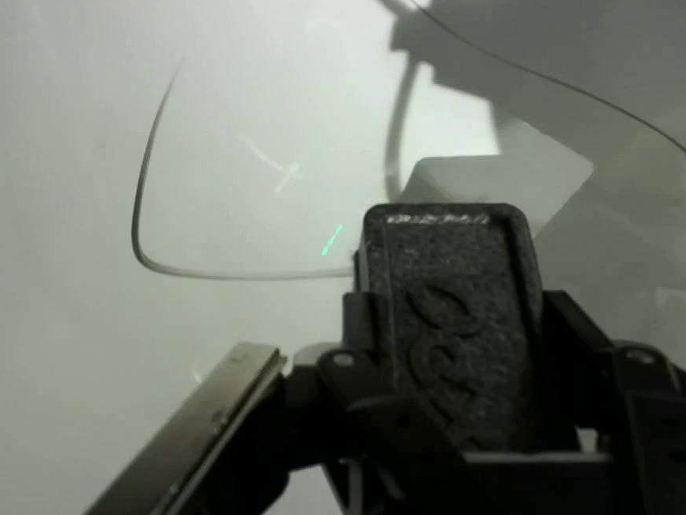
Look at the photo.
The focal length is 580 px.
What is the depth value of point (658, 494)? A rough figure will do.
Answer: 76 millimeters, roughly.
Please report the distance between the lens and point (417, 311). A rough figure will do.
Answer: Point (417, 311) sits about 159 millimeters away.
Along the viewing direction, how far away is point (544, 480)? A rough figure will do.
Answer: Estimated at 90 millimeters.
